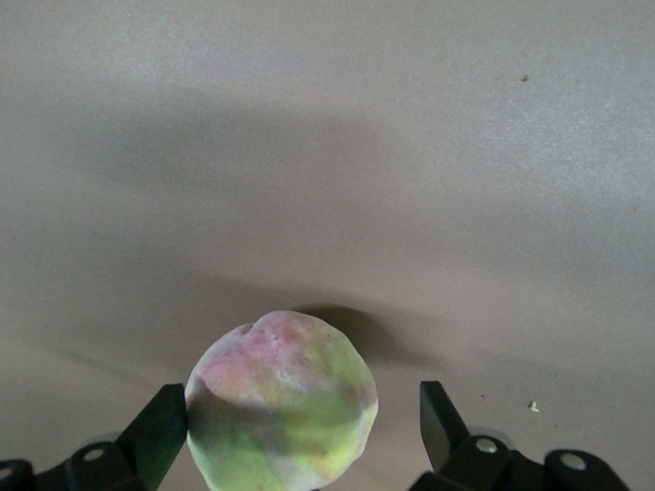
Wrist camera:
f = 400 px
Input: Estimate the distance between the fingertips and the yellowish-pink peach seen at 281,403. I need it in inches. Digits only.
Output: 1.3
